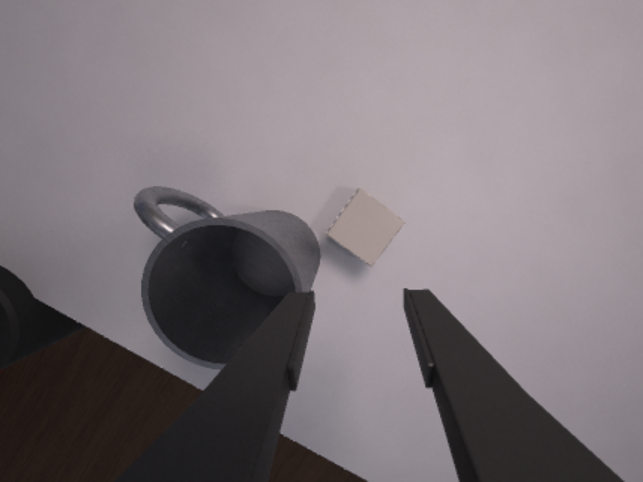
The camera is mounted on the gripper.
1. I want to point straight at pixel (x=612, y=185). In my camera view, up or down?
Up
2. Where is the mug left-right relative to the gripper fingers, and how far? [centimeters] No need to be exact.
Left by 9 cm
3. How far is it, along the gripper's heading, from the fingertips to the mug? [centimeters] No need to be exact.
Approximately 11 cm
4. Does the cube lie closer than 23 cm to the tips of the claw?
Yes
